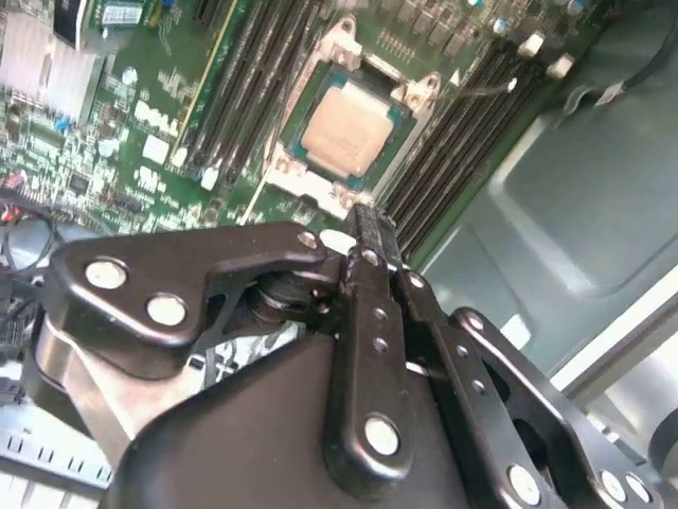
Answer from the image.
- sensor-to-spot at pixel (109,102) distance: 245 millimetres
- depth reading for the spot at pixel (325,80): 237 millimetres
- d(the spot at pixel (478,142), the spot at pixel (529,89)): 40 millimetres
